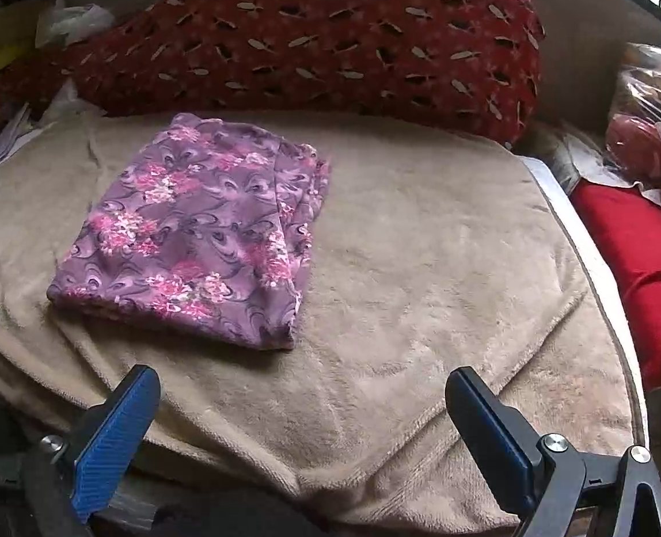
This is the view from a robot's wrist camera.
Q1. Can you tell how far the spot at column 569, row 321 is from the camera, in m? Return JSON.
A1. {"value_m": 0.270}

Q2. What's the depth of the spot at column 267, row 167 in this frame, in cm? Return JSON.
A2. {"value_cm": 37.7}

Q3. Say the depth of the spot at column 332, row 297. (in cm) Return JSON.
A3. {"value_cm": 28.8}

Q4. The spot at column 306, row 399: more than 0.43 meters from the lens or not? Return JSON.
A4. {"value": false}

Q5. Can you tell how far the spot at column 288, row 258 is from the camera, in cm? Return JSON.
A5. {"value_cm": 29.0}

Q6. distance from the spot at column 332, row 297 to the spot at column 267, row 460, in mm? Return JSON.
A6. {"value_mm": 138}

